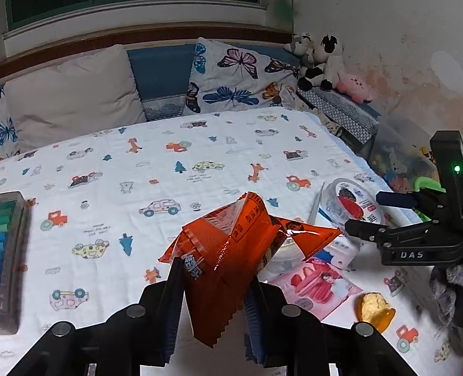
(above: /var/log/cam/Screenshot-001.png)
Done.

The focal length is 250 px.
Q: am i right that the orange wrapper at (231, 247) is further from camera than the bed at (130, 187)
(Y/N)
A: N
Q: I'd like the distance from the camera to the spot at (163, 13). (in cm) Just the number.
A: 143.6
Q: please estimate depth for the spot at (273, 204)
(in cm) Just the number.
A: 35.1
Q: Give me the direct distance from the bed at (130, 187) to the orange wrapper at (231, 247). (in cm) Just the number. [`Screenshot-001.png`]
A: 28.1
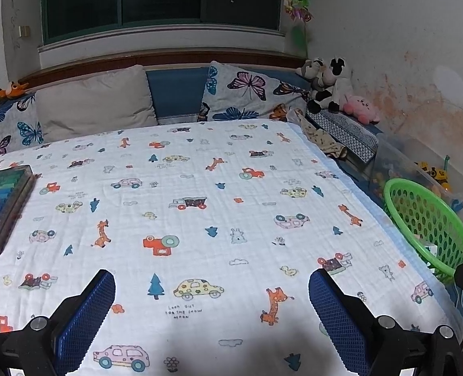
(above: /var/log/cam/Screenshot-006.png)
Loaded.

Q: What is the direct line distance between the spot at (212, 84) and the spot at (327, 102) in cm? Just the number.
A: 65.2
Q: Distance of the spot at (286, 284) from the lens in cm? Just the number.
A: 26.0
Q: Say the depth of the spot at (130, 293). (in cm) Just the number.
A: 23.2
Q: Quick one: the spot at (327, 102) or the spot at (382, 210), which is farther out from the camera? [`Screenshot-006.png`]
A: spot at (327, 102)
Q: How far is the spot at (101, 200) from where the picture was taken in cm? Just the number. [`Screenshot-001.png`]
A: 32.0
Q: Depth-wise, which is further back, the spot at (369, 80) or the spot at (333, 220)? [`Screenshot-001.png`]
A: spot at (369, 80)
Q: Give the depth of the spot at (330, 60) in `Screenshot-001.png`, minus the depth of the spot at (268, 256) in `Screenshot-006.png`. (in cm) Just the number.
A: 88.3
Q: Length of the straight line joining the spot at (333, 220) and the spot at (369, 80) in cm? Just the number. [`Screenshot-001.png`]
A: 126.2
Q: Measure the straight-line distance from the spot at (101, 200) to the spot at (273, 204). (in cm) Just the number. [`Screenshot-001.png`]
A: 24.8
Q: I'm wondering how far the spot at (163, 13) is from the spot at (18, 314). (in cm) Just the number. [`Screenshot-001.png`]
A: 192.0
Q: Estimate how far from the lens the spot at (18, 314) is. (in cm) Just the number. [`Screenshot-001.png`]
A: 17.5
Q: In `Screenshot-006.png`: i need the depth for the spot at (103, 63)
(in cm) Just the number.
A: 126.0
